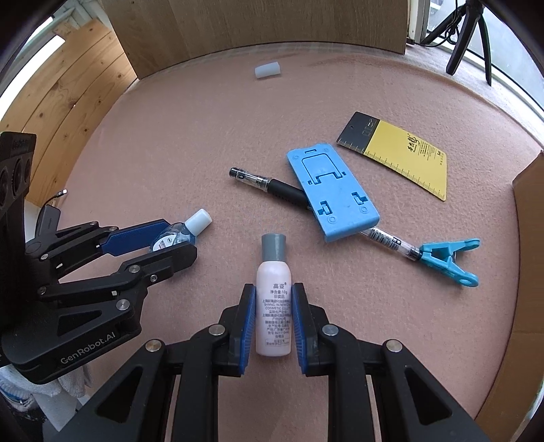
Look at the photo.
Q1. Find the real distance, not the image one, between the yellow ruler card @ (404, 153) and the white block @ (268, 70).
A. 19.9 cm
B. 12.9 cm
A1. A.

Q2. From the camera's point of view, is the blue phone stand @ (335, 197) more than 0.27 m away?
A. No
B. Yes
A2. A.

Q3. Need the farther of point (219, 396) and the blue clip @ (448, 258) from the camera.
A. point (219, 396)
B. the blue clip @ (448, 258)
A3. A.

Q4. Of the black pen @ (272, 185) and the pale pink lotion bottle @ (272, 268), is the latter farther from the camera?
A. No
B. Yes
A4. A.

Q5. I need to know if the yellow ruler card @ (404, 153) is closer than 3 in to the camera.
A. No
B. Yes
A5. A.

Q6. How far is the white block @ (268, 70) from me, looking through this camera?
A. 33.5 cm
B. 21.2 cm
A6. B.

